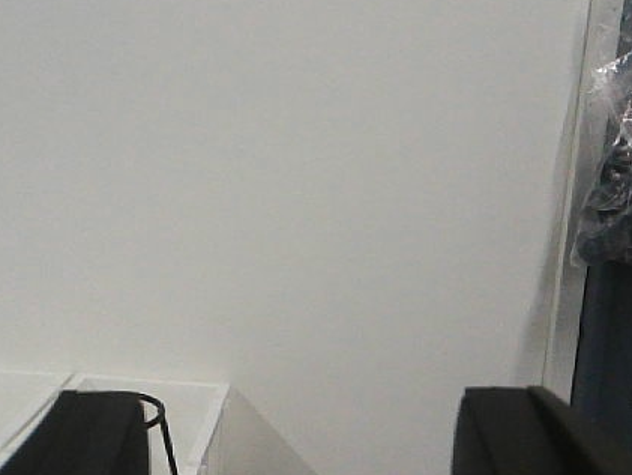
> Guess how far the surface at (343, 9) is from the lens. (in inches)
27.0
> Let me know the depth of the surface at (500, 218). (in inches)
28.2
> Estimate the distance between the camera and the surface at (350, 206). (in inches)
28.2
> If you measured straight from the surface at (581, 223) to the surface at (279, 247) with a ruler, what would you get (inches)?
10.9
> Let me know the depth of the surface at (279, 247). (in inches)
28.5
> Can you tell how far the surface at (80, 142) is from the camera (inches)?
27.8
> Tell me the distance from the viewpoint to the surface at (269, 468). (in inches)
30.0
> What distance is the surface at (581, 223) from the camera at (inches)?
25.0
